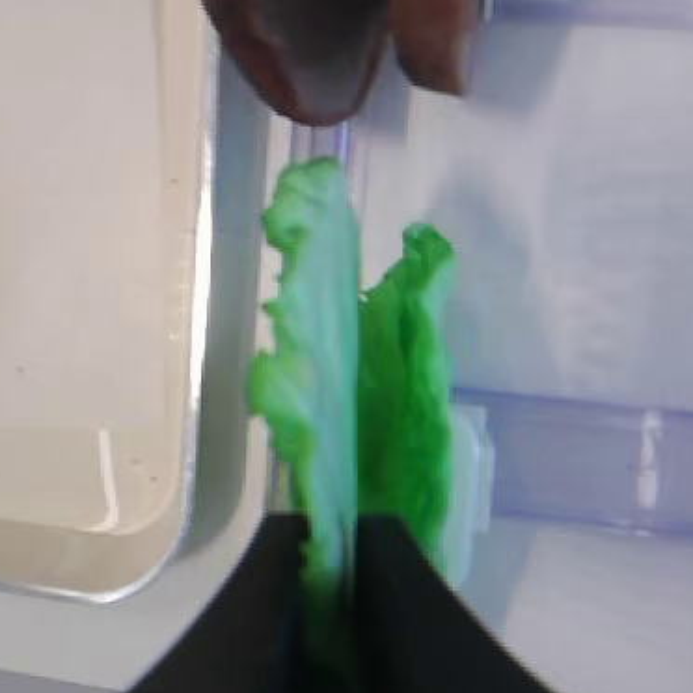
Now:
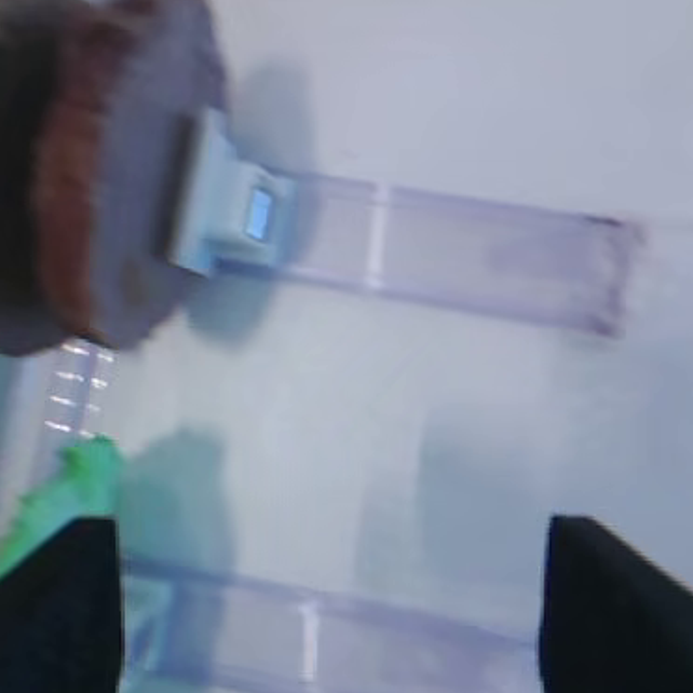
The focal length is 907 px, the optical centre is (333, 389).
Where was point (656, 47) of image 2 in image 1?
out of view
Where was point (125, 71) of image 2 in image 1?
out of view
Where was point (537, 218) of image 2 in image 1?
out of view
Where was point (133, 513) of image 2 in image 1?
hidden
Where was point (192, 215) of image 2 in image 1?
out of view
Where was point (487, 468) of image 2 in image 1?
out of view
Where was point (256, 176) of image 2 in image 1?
out of view
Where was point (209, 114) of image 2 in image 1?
out of view
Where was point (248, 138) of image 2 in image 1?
out of view
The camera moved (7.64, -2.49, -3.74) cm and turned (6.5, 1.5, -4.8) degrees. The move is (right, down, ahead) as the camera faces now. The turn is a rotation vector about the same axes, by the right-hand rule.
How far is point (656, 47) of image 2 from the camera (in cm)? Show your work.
Match in image 1: out of view, so can't triangulate
Depth ≈ 26.0 cm
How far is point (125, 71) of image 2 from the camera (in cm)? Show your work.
Match in image 1: out of view, so can't triangulate
Depth ≈ 18.5 cm
